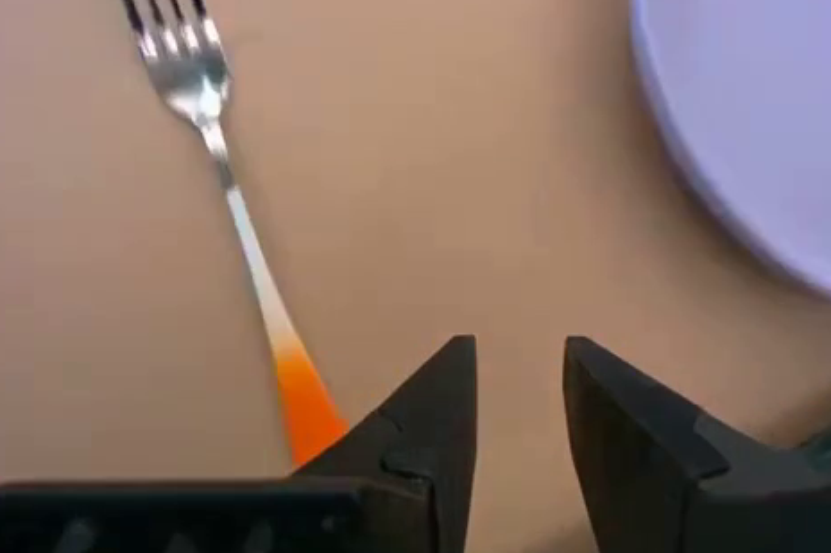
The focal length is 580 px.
The fork seen at <231, 199>: nearer than 200 mm to the end effector's fingertips? True or false? -> True
